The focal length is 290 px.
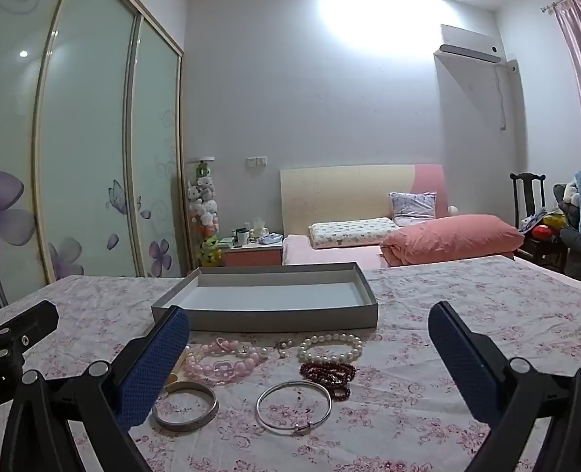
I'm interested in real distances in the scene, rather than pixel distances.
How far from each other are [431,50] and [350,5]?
91.8 centimetres

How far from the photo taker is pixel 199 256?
230.9cm

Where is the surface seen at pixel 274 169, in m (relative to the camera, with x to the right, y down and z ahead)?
(-0.141, -0.556, 2.394)

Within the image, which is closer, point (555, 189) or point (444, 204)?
point (555, 189)

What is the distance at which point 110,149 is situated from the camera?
4.466 feet

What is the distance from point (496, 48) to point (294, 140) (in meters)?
2.461

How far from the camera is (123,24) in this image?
4.028ft

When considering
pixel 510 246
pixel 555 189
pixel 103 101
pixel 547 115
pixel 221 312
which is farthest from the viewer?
pixel 547 115

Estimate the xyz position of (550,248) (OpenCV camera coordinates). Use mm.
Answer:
(2037, 133, 1585)

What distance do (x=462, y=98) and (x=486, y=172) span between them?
78.1 centimetres

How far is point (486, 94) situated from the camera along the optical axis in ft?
7.239

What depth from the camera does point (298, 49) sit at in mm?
2204

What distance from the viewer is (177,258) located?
2254 mm

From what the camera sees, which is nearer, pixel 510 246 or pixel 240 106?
pixel 510 246

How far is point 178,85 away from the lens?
2.213 m

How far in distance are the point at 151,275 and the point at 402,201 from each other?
6.551 ft

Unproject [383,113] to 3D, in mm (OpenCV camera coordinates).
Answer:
(815, -1080, 2287)

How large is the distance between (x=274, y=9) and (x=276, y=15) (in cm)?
8.6

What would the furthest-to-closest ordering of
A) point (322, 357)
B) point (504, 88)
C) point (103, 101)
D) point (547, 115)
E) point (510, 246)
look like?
point (504, 88)
point (547, 115)
point (103, 101)
point (510, 246)
point (322, 357)

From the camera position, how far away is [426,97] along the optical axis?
7.366ft

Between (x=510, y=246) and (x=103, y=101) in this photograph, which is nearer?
(x=510, y=246)

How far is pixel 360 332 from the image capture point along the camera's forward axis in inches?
13.98

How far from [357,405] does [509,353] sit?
7.32 inches
